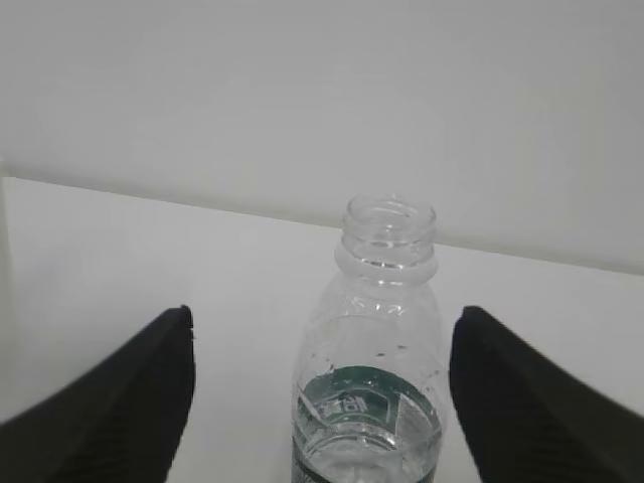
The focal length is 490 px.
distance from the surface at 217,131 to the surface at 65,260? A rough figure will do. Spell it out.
Eighteen centimetres

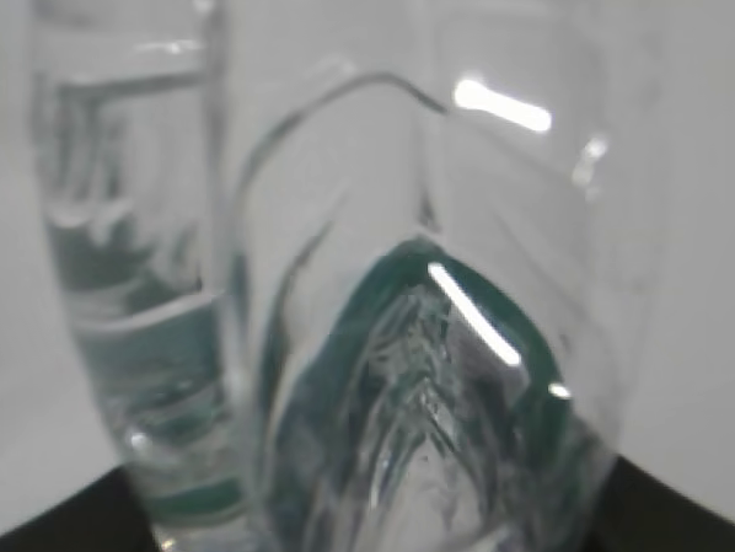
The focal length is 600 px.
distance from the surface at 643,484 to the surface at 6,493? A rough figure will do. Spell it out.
Twenty-six centimetres

